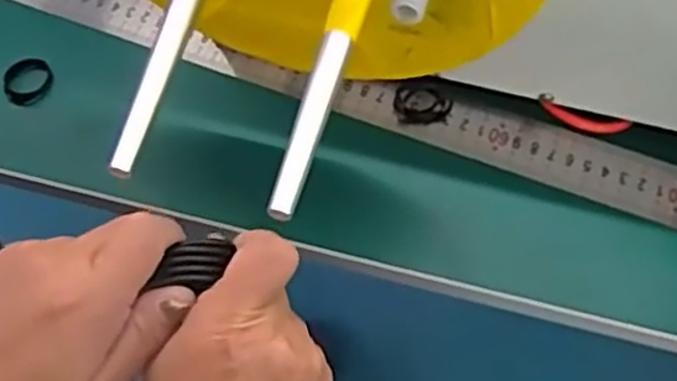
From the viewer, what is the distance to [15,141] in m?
0.448

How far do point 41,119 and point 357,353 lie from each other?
2.635ft

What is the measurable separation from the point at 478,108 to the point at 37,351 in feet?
0.955

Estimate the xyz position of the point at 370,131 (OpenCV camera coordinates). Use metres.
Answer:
(0.018, -0.033, 0.467)

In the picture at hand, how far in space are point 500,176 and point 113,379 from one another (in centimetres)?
24.8

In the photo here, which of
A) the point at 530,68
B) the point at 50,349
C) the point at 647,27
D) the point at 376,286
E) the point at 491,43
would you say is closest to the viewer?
the point at 50,349

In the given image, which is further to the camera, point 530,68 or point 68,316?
point 530,68

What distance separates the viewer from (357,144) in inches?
18.15

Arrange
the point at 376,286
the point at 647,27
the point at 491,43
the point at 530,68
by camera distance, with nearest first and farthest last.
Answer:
the point at 491,43, the point at 647,27, the point at 530,68, the point at 376,286

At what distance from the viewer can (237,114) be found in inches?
18.13

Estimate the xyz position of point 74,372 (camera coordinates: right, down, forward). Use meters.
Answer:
(-0.094, 0.065, 0.287)

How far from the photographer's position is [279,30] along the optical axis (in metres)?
0.377

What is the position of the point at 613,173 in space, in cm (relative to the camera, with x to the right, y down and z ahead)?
(15.0, -0.9, 46.5)

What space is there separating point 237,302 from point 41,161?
0.207 meters

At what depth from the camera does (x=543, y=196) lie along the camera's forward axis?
45.7cm

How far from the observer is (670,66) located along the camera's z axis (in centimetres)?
42.0

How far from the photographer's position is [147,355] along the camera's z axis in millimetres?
303

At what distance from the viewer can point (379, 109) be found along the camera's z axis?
0.475 metres

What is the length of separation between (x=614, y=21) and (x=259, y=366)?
0.238m

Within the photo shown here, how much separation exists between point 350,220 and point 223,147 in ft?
0.269

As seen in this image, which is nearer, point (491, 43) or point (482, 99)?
point (491, 43)

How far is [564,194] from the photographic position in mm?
458

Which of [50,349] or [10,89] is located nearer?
[50,349]
